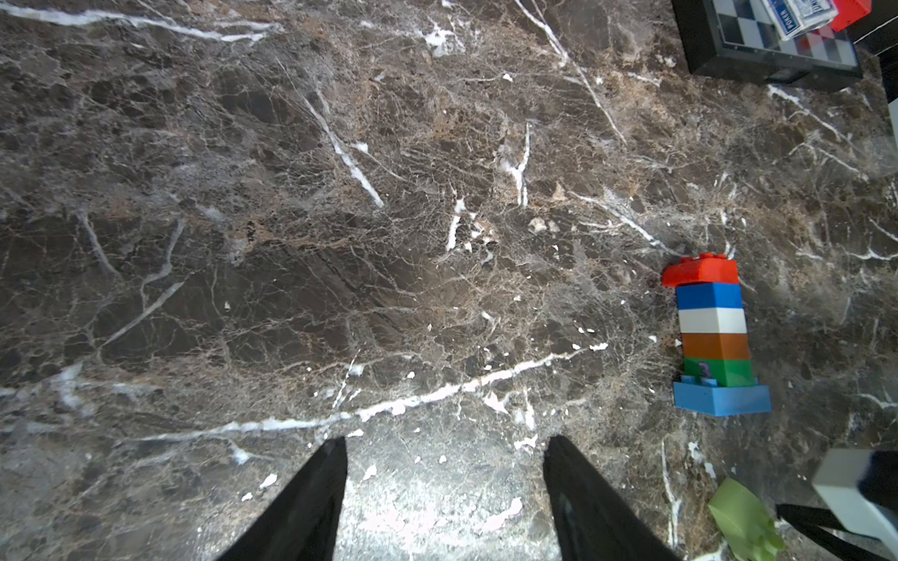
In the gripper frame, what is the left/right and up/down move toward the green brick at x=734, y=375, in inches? right by 9.0 in, then down by 3.6 in
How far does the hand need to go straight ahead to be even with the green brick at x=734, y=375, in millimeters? about 123 mm
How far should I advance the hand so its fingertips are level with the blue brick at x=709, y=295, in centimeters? about 16.0 cm
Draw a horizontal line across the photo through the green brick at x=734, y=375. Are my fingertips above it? no
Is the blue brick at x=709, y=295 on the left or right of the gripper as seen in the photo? right
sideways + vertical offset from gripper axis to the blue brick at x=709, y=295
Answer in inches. right by 8.7 in, then down by 1.7 in
